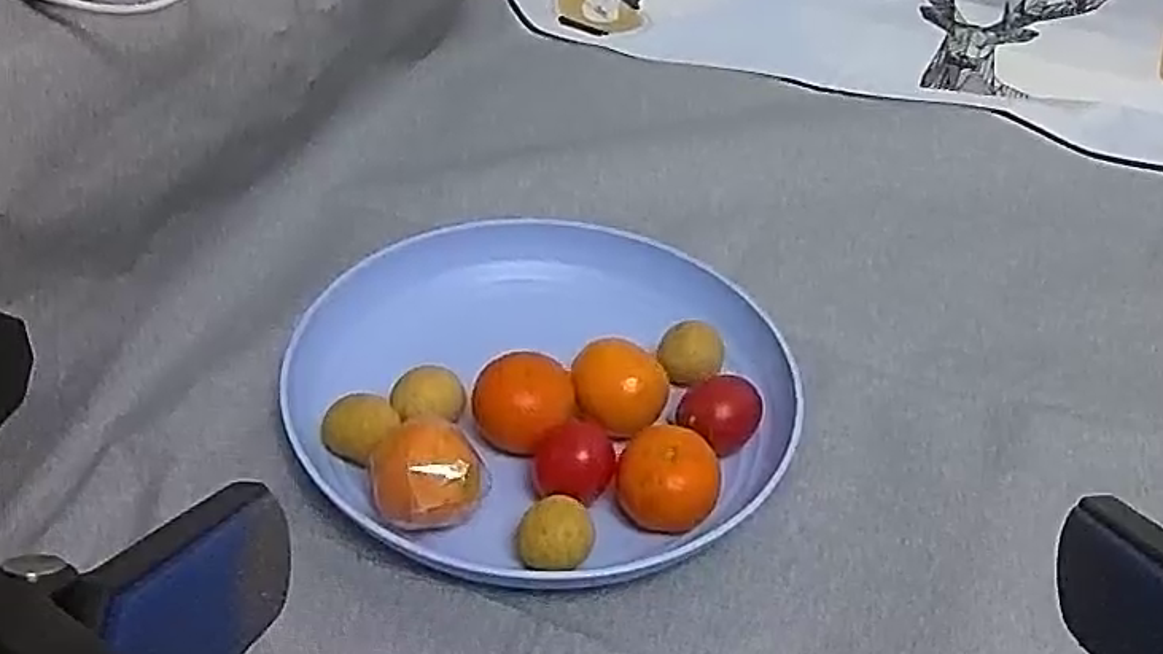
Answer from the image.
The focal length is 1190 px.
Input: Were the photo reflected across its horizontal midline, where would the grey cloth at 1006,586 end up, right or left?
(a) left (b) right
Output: b
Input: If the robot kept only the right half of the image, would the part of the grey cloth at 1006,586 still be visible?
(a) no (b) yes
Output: b
